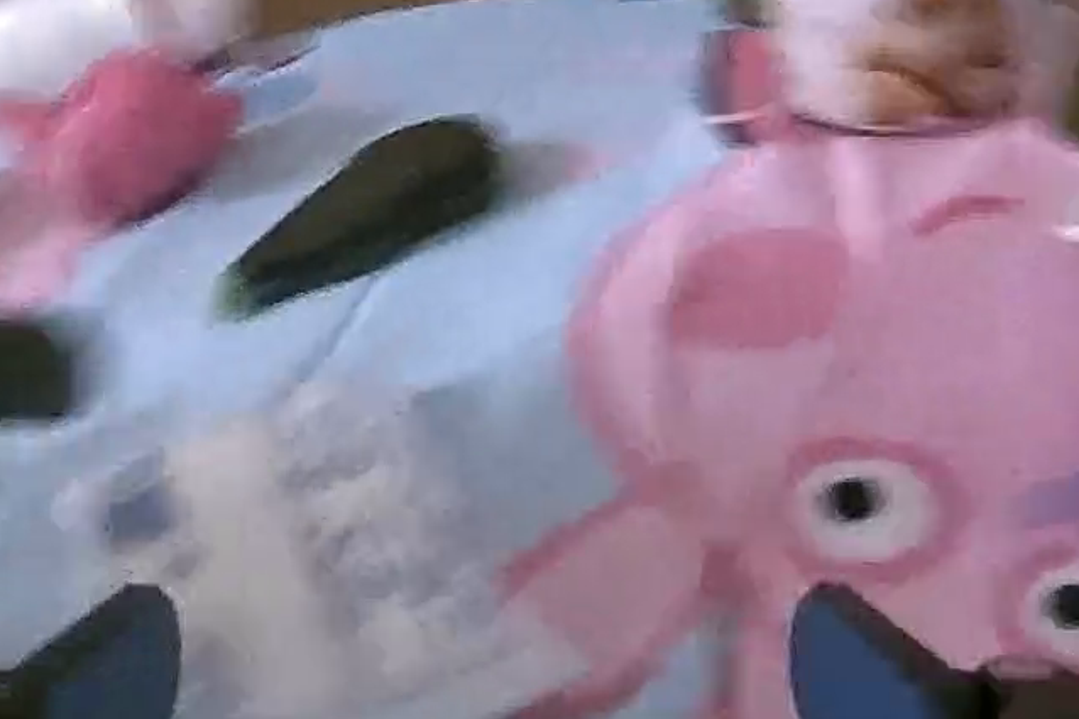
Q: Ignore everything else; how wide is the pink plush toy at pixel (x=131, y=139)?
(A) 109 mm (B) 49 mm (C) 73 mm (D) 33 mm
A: (C) 73 mm
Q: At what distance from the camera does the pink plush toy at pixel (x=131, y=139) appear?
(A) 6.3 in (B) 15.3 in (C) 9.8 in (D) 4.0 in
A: (B) 15.3 in
